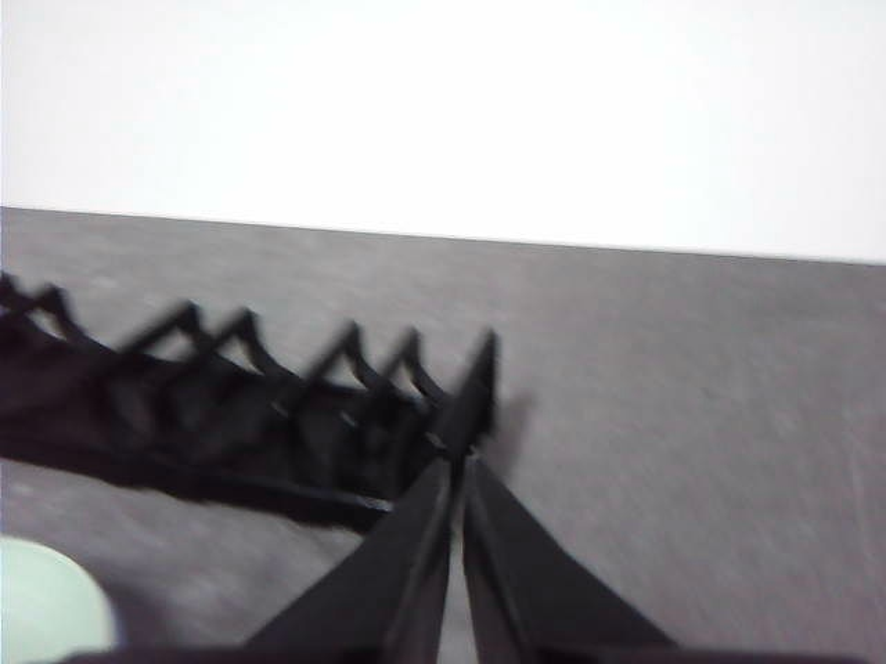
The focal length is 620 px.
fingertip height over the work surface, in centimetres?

I'd estimate 18.2 cm.

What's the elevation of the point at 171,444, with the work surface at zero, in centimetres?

Its height is 3.4 cm.

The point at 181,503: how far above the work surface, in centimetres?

Its height is 0.0 cm.

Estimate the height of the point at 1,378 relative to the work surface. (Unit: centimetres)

Its height is 3.2 cm.

